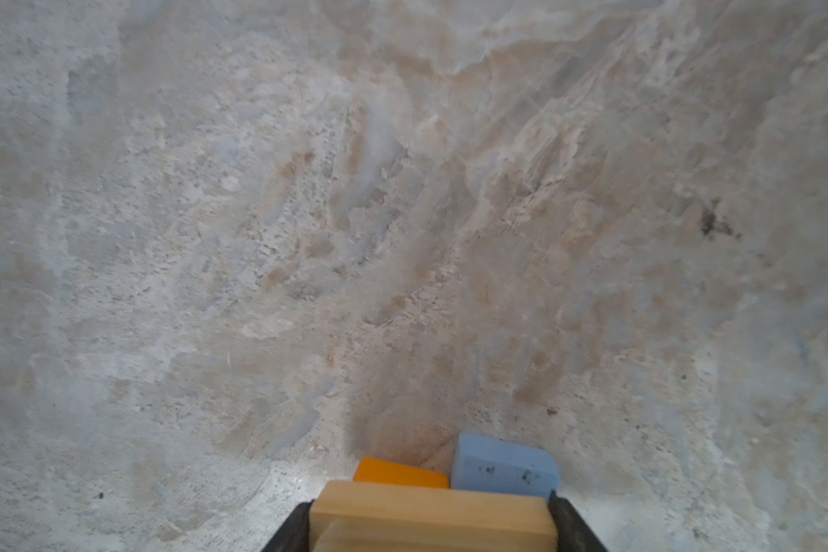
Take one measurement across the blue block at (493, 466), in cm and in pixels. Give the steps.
Real size: about 3.0 cm
Endpoints: (454, 460), (560, 477)
Size in pixels = sqrt((560 - 454)^2 + (477 - 460)^2) = 107 px
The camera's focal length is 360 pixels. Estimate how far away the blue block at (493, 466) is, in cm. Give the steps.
Depth = focal length * real size / size in pixels = 360 * 3.0 / 107 = 10.1 cm
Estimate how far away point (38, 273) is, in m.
0.12
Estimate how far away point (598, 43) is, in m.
0.10
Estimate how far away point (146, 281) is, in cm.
12.0
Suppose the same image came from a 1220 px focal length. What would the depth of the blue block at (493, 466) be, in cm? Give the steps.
Depth = focal length * real size / size in pixels = 1220 * 3.0 / 107 = 34.2 cm
